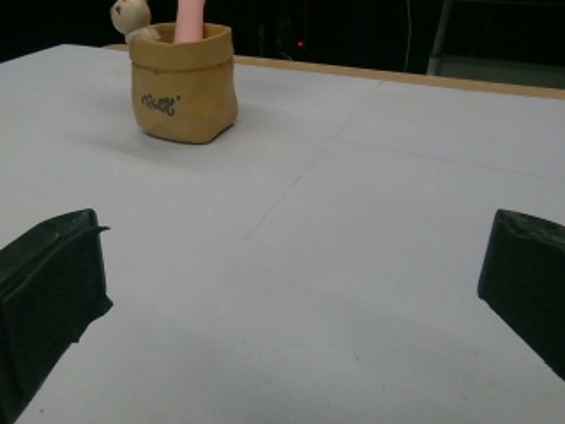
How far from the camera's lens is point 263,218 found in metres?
0.222

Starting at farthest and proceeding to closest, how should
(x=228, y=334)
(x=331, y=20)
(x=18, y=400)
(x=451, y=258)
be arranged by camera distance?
(x=331, y=20) → (x=451, y=258) → (x=228, y=334) → (x=18, y=400)

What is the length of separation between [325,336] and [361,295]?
0.028m

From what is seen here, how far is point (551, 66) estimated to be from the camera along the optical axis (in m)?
1.441

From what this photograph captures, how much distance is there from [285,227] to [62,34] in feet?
4.815

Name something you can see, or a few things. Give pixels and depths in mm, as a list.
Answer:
- small tan pot (184, 82): 267 mm

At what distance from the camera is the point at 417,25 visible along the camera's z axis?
152.1 cm

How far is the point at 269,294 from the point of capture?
17.6 cm

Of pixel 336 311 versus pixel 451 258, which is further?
pixel 451 258

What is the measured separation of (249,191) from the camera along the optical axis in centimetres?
24.4

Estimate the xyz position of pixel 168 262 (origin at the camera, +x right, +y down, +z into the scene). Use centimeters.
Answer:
(-5.8, 2.6, 19.3)

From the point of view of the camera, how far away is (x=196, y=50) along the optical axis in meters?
0.259

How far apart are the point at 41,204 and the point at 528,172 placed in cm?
31.5

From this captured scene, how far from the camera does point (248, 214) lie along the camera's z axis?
22.4 cm

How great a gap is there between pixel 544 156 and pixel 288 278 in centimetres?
21.1

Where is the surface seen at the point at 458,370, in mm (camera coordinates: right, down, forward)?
(65, 59, 147)

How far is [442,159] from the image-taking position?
27.2 cm

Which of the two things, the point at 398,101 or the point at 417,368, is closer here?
the point at 417,368
